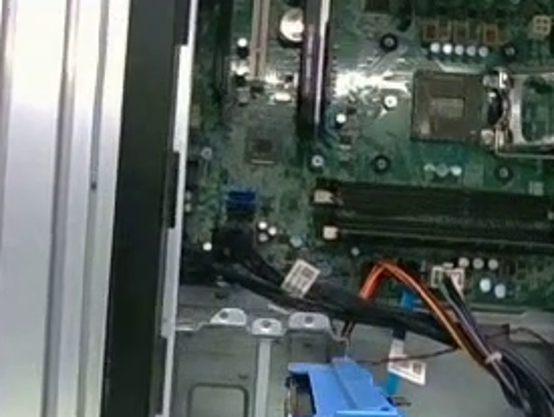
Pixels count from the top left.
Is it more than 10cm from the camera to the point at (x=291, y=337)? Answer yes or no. Yes
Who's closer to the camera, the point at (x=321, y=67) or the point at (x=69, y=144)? That would be the point at (x=321, y=67).
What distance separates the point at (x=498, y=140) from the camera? 48cm, roughly.
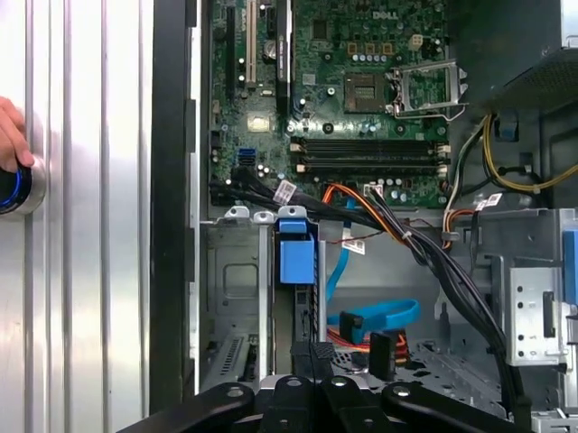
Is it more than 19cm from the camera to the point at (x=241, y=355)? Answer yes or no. Yes
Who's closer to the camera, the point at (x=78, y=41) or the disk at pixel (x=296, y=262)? That would be the disk at pixel (x=296, y=262).
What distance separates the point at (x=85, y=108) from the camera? 38cm, roughly.
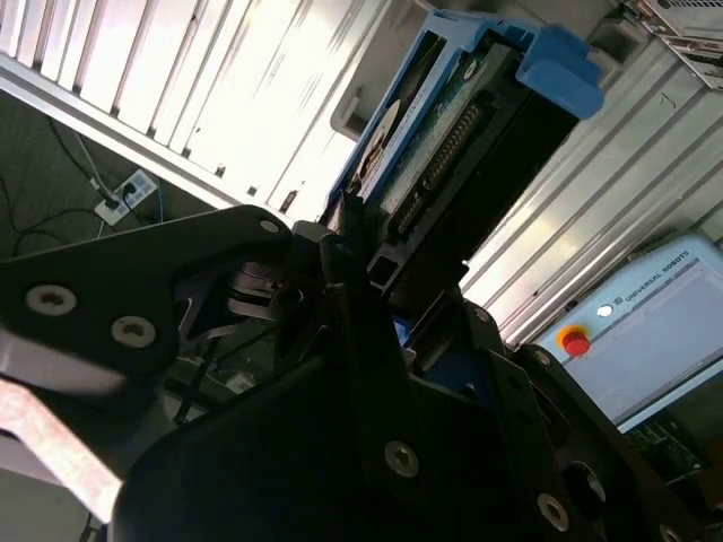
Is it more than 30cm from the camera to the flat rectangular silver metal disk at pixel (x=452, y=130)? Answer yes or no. No
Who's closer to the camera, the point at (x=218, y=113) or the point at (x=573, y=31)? That would be the point at (x=573, y=31).
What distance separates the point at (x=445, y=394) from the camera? 9cm, roughly.
